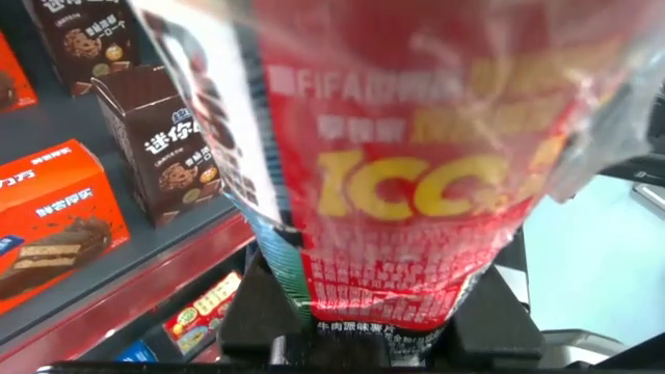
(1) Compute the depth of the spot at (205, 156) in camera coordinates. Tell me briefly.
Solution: The spot at (205, 156) appears at a camera distance of 12.0 inches.
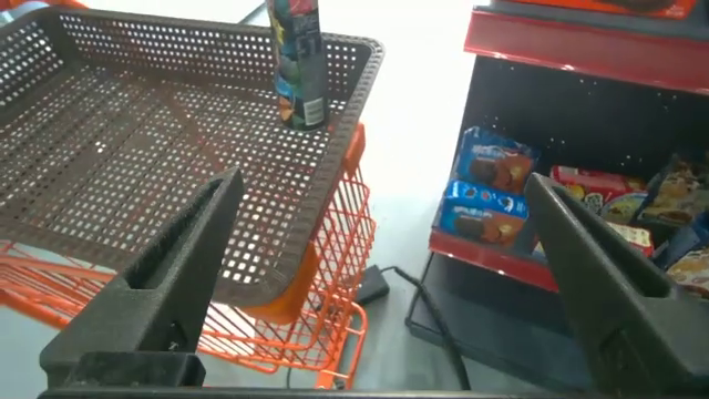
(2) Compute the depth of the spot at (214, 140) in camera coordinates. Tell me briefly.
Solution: The spot at (214, 140) appears at a camera distance of 18.1 inches.
